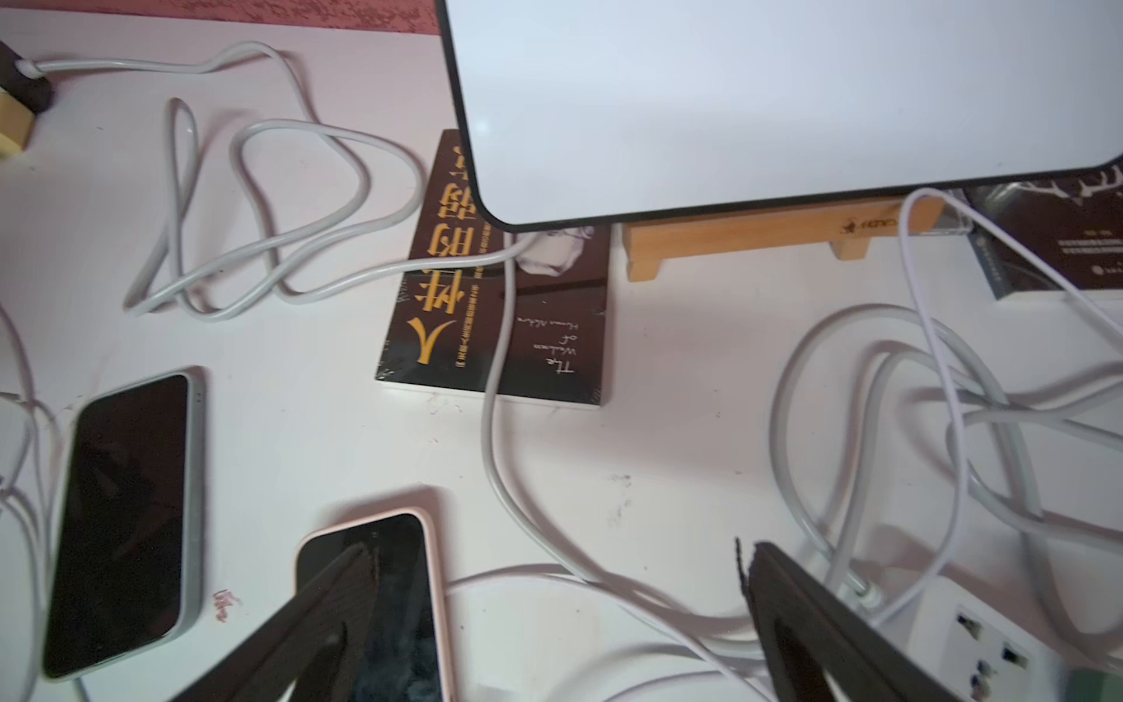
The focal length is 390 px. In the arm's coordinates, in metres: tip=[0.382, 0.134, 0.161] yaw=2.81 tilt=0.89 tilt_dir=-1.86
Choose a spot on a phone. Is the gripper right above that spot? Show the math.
Phone: pixel (126, 593)
Where the gripper would land: (566, 551)
Error right in the picture ≈ -0.245 m
Error up in the picture ≈ -0.023 m
Picture right, in the arm's axes = (cos(yaw), sin(yaw)) = (cos(2.81), sin(2.81)) = (-0.946, 0.326)
Picture up, in the arm's axes = (-sin(yaw), cos(yaw)) = (-0.326, -0.946)
Move = error right × picture right + error up × picture up = -0.245 × (-0.946, 0.326) + (-0.023) × (-0.326, -0.946) = (0.239, -0.058) m
Target = tip + move = (0.382, 0.134) + (0.239, -0.058) = (0.621, 0.076) m
Distance to move = √(0.239² + (-0.058)²) = 0.246 m
Lined up (within 0.02 m)? 0.246 ≥ 0.02, so no
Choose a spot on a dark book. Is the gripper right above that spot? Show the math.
Dark book: pixel (442, 334)
Where the gripper would land: (566, 551)
Error right in the picture ≈ -0.083 m
Error up in the picture ≈ 0.122 m
Picture right, in the arm's axes = (cos(yaw), sin(yaw)) = (cos(2.81), sin(2.81)) = (-0.946, 0.326)
Picture up, in the arm's axes = (-sin(yaw), cos(yaw)) = (-0.326, -0.946)
Move = error right × picture right + error up × picture up = -0.083 × (-0.946, 0.326) + 0.122 × (-0.326, -0.946) = (0.039, -0.142) m
Target = tip + move = (0.382, 0.134) + (0.039, -0.142) = (0.421, -0.008) m
Distance to move = √(0.039² + (-0.142)²) = 0.147 m
Lined up (within 0.02 m)? 0.147 ≥ 0.02, so no
